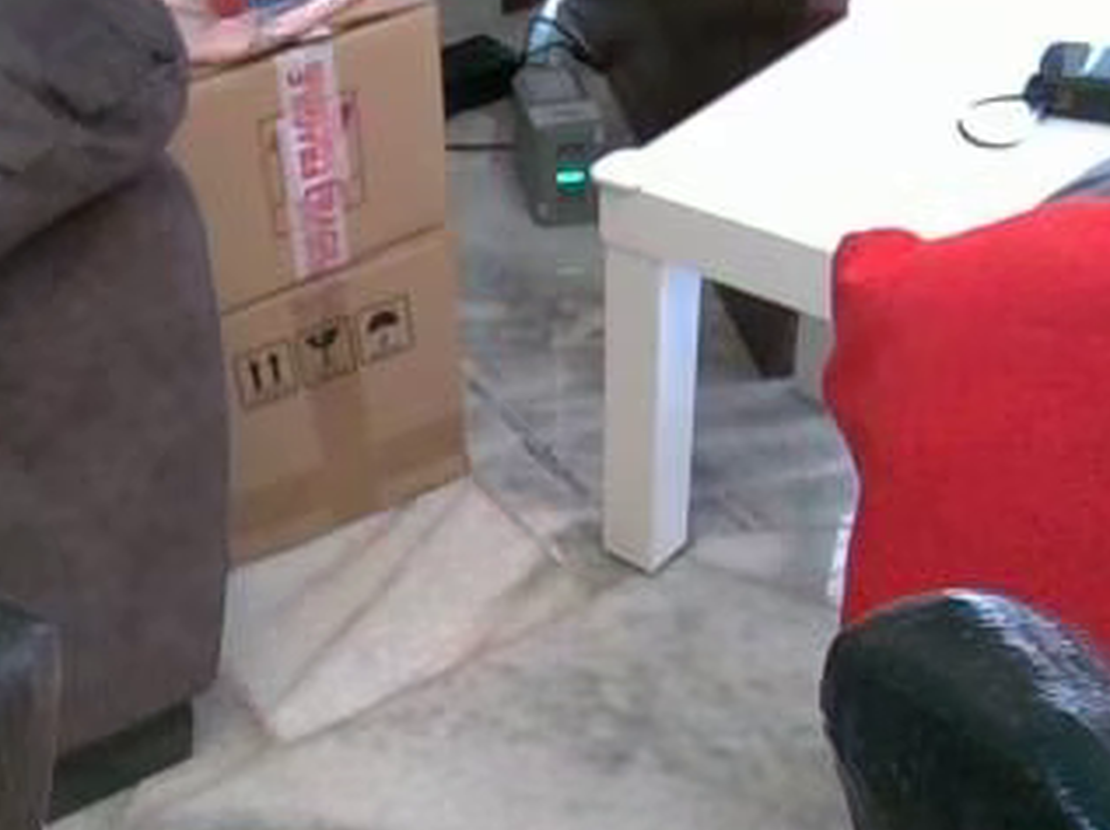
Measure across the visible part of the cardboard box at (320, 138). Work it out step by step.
Real size ≈ 15.8 cm
Edge pixels: (284, 52), (369, 252)
Size in pixels = √((369 - 284)² + (252 - 52)²) = 217 px
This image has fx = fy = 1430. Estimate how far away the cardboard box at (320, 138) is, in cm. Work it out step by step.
Distance = focal length · real size / size in pixels = 1430 · 15.8 / 217 = 104.1 cm
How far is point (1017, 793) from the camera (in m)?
0.075
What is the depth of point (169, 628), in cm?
90.6
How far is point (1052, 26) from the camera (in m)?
0.993
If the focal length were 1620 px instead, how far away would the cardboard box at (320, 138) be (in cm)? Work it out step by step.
Distance = focal length · real size / size in pixels = 1620 · 15.8 / 217 = 118.0 cm
